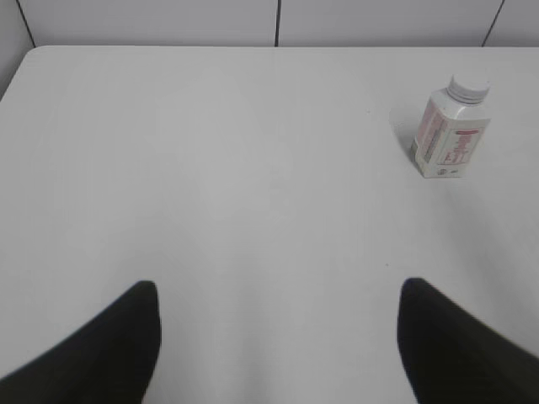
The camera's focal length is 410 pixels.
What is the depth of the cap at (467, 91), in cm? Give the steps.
Physical size ≈ 2.9 cm
Opposite edges: (464, 102), (473, 74)
Size in the image = √((473 − 464)² + (102 − 74)²) = 29 px
Distance from the camera = focal length × physical size / size in the image = 410 × 2.9 / 29 = 41.0 cm
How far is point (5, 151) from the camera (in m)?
0.478
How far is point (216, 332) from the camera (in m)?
0.325
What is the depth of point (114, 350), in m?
0.091
